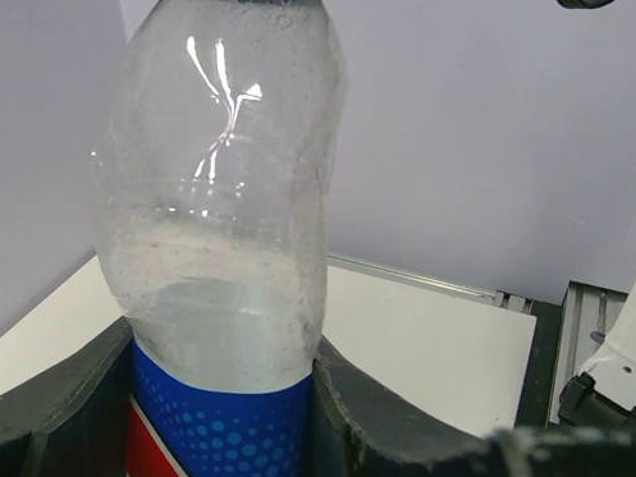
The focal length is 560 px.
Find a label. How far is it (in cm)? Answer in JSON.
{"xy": [215, 443], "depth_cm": 9.4}
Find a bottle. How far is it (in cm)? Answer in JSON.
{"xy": [215, 152], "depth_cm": 8.9}
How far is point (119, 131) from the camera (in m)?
0.09
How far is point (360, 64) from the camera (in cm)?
76.1
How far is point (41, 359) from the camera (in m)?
0.80
